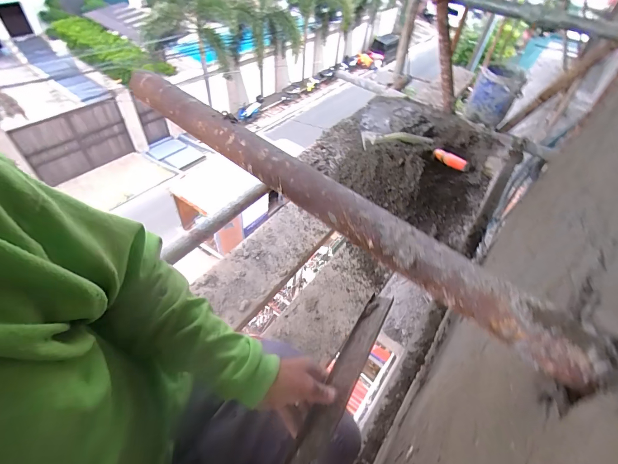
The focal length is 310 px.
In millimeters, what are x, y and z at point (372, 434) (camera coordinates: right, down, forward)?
(131, 416, 646)

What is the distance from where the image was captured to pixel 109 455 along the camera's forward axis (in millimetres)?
276

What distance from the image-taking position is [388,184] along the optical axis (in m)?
0.915

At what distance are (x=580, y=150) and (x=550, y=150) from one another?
4.17 inches

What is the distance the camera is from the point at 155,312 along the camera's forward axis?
0.341 m

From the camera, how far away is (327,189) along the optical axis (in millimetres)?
337

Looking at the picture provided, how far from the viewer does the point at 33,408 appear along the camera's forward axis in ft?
0.556

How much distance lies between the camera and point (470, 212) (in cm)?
92.8

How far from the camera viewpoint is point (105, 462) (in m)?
0.268

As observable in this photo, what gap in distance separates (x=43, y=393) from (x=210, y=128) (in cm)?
31.8

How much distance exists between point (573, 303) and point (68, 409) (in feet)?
1.440

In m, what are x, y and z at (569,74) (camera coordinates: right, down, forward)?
(0.961, -0.582, 1.129)

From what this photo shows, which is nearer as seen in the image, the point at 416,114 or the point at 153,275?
the point at 153,275

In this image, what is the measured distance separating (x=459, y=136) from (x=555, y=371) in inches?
44.45

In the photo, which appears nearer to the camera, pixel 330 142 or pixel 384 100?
pixel 330 142

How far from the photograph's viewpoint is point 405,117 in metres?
1.159

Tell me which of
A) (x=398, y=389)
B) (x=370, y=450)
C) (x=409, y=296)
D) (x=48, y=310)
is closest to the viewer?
(x=48, y=310)

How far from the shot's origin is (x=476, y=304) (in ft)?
0.903

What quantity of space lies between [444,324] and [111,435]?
0.795 meters

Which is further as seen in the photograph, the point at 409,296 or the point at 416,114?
the point at 409,296

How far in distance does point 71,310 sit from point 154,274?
5.70 inches

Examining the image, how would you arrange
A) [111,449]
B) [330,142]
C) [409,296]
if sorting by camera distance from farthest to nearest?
[409,296] → [330,142] → [111,449]

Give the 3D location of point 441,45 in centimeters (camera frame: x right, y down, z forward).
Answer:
(51.3, -72.1, 118.9)
